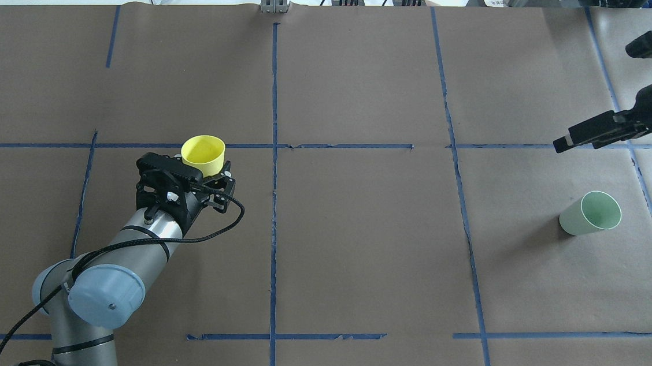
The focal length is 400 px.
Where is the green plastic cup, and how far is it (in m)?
(595, 210), 0.812 m
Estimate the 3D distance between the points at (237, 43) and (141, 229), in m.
0.635
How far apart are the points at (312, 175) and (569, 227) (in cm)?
52.6
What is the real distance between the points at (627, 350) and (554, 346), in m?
0.139
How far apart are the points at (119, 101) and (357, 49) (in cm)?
58.2
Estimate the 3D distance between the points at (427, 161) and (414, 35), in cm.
34.9
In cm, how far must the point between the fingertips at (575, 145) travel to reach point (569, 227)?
23.2
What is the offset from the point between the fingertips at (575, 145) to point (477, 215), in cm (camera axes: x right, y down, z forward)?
-7.2, 12.4, 18.5
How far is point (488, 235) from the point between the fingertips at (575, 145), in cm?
24.2
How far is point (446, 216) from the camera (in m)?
0.845
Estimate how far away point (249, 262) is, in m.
0.805
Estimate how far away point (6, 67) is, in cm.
96.9
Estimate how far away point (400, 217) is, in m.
0.845
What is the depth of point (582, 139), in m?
0.578
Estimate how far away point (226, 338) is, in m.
0.756
